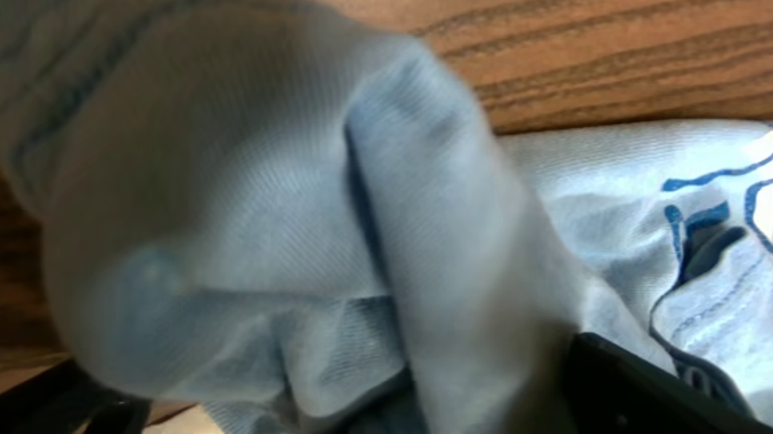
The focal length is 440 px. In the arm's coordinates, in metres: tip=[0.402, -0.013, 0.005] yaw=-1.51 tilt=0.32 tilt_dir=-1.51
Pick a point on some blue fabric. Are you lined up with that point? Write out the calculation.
Blue fabric: at (271, 221)
Spot straight below the gripper: (361, 348)
Offset right in the image ≈ -0.018 m
Offset up in the image ≈ 0.041 m
Image right, in the arm's axes = (cos(yaw), sin(yaw)) = (cos(-1.51), sin(-1.51)) = (0.061, -0.998)
Image up, in the arm's axes = (-sin(yaw), cos(yaw)) = (0.998, 0.061)
Move = offset right × image right + offset up × image up = -0.018 × (0.061, -0.998) + 0.041 × (0.998, 0.061) = (0.040, 0.020) m
Goal = tip + move = (0.402, -0.013) + (0.040, 0.020) = (0.442, 0.007) m
Distance to move = √(0.040² + 0.020²) = 0.045 m
Lined up (within 0.02 m)? 0.045 ≥ 0.02, so no
